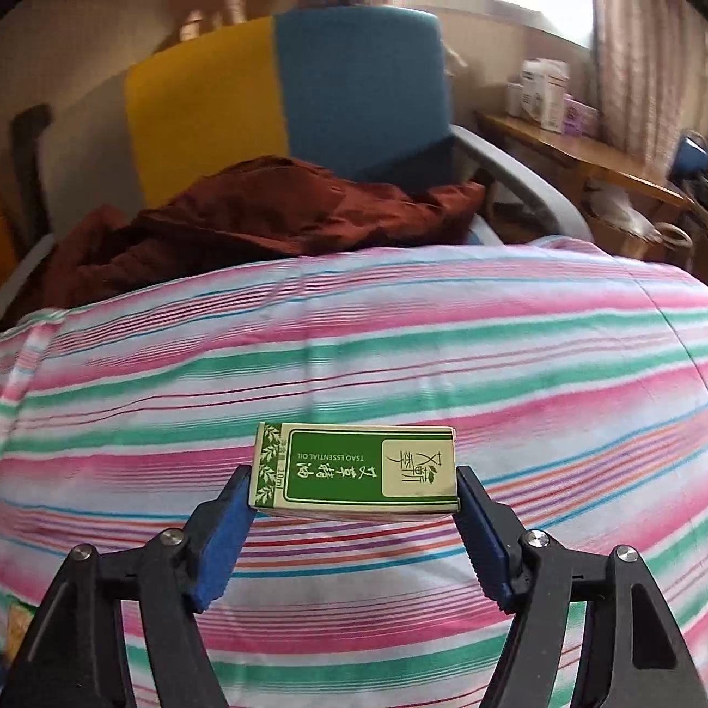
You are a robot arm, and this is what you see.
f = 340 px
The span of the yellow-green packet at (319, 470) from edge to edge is 30 mm.
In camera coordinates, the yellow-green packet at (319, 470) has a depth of 106 mm.
